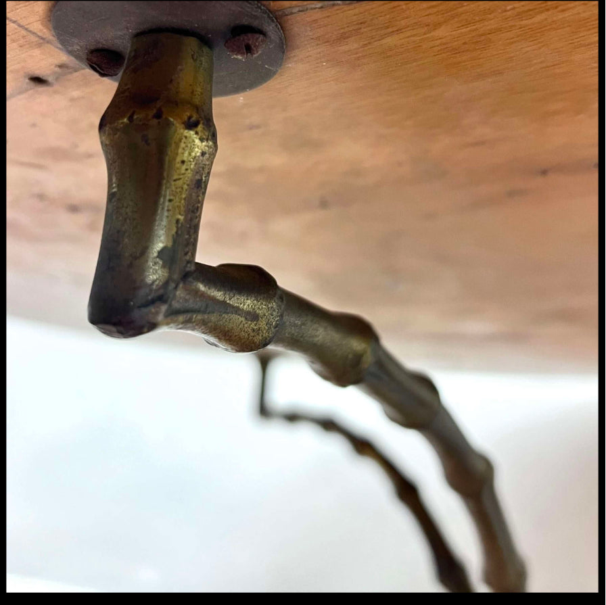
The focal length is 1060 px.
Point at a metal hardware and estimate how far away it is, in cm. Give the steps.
Pixel: (243, 295)
Edges: (101, 120), (523, 587)
Apparent span = sqrt((523 - 101)^2 + (587 - 120)^2) = 629 px
Actual span ≈ 10.4 cm
Distance from the camera = focal length * actual span / apparent span = 1060 * 10.4 / 629 = 17.5 cm
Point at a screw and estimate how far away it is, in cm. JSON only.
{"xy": [245, 44], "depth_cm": 17.7}
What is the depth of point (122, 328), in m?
0.168
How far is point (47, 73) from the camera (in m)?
0.199
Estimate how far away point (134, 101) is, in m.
0.173
